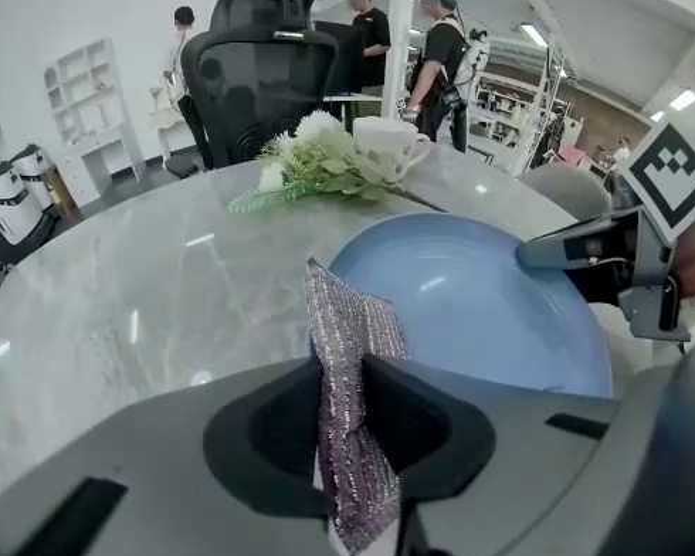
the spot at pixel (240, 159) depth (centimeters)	59
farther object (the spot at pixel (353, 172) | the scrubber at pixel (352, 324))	spot at pixel (353, 172)
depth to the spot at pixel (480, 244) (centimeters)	21
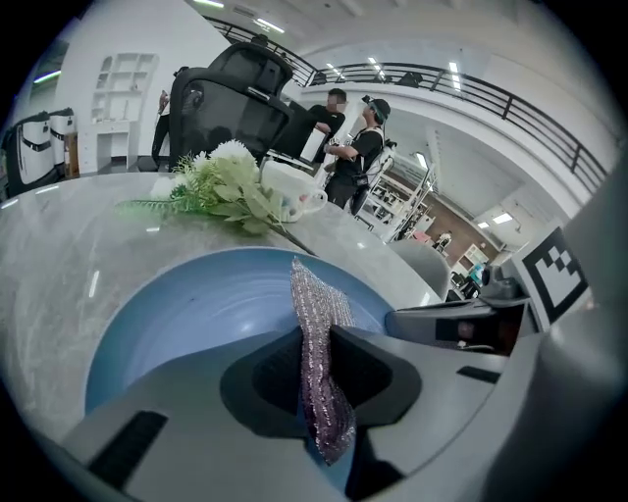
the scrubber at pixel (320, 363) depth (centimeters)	9
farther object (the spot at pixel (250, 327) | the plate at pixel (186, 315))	spot at pixel (250, 327)
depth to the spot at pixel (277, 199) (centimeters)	19
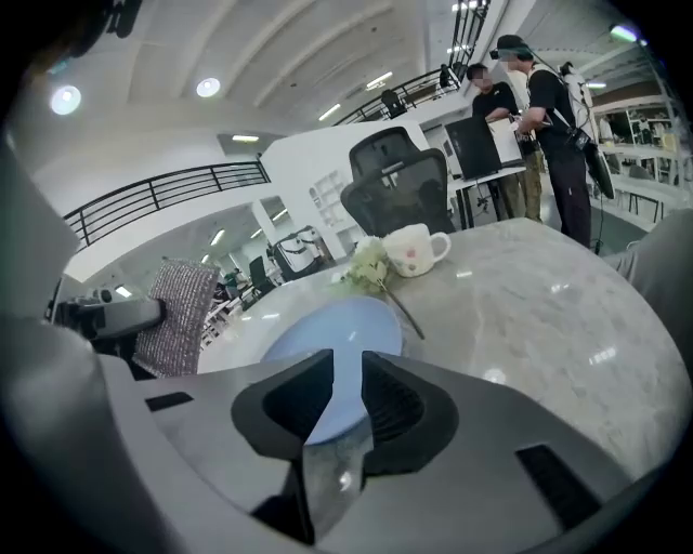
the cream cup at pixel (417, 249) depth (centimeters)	30
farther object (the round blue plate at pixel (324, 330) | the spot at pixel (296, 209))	spot at pixel (296, 209)
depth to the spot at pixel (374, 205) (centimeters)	72
